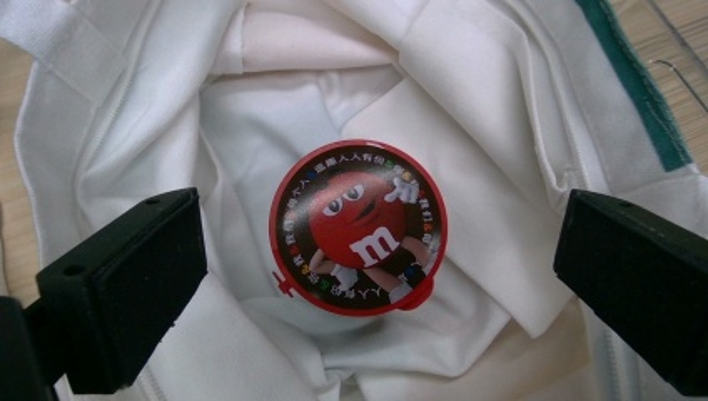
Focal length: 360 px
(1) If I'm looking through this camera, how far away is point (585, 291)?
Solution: 8.4 cm
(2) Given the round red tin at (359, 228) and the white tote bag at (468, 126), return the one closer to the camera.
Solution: the round red tin
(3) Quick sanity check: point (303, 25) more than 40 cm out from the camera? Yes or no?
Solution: no
